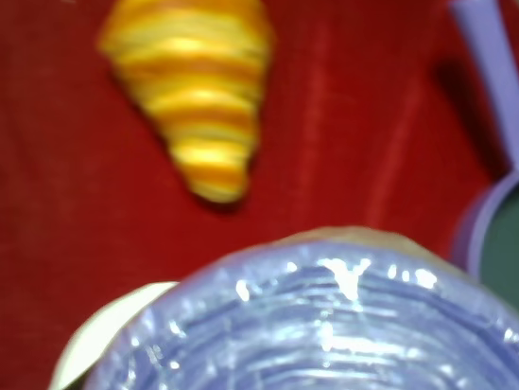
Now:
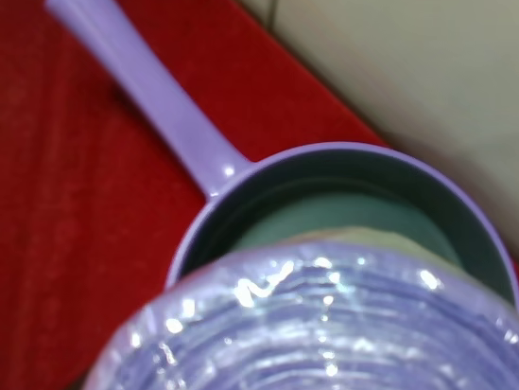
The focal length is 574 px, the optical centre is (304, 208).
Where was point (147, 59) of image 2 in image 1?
[506, 59]
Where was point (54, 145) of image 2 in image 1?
[392, 99]
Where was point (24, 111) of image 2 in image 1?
[376, 68]
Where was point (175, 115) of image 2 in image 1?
[511, 105]
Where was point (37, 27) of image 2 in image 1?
[395, 6]
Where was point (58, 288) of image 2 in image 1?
[378, 205]
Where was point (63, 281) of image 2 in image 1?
[383, 201]
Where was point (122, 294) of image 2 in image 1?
[419, 223]
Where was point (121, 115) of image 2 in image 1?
[441, 89]
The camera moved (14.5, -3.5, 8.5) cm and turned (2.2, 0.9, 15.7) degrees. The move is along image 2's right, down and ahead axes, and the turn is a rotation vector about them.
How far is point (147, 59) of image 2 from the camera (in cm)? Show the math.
In image 1: (506, 59)
Lens distortion: small
Without the rotation = (506, 59) rotated by (-2.2, -0.9, -15.7) degrees = (450, 36)
Parallax in x = 450 - 147 = 303 px
Pixels from centre = 450 - 304 = 146 px
Depth = (focal length × move right - pixels from centre × move ahead) / parallax = (574 × 14.5 - 146 × 8.5) / 303 = (8323 - 1241) / 303 = 7082 / 303 = 23.4 cm
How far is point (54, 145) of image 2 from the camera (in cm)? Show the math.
In image 1: (392, 99)
Lens distortion: small
Without the rotation = (392, 99) rotated by (-2.2, -0.9, -15.7) degrees = (353, 103)
Parallax in x = 353 - 54 = 299 px
Pixels from centre = 353 - 304 = 49 px
Depth = (focal length × move right - pixels from centre × move ahead) / parallax = (574 × 14.5 - 49 × 8.5) / 299 = (8323 - 416.5) / 299 = 7906.5 / 299 = 26.4 cm
